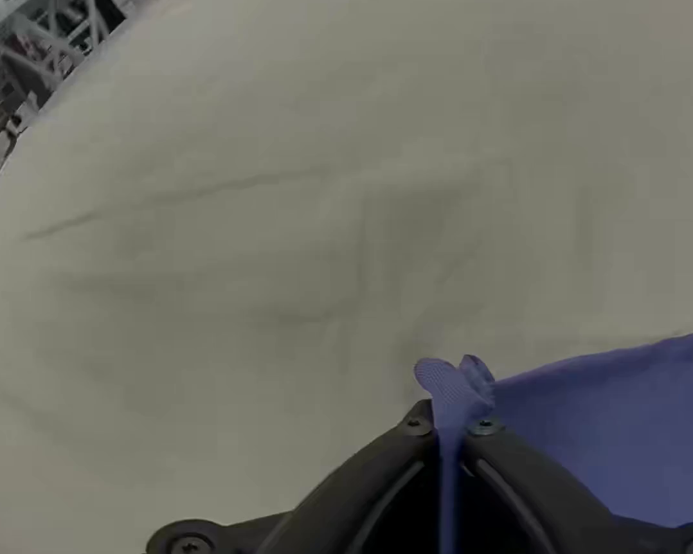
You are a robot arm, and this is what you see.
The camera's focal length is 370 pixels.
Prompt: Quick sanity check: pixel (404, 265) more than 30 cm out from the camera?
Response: no

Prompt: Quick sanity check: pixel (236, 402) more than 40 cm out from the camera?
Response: no

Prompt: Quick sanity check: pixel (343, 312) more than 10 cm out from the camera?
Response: yes

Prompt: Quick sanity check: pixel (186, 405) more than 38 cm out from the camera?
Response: no

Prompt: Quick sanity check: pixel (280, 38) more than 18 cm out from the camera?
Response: yes

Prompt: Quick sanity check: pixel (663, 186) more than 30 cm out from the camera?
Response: no

